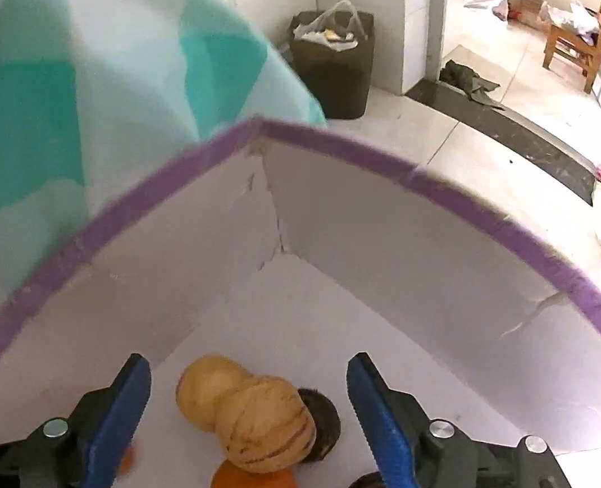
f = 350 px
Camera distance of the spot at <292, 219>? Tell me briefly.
The spot at <292, 219> sits about 8.1 in away.

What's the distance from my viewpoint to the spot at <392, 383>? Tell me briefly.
Estimated at 7.4 in.

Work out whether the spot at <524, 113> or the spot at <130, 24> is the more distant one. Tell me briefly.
The spot at <524, 113>, I'd say.

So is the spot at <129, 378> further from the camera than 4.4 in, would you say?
no

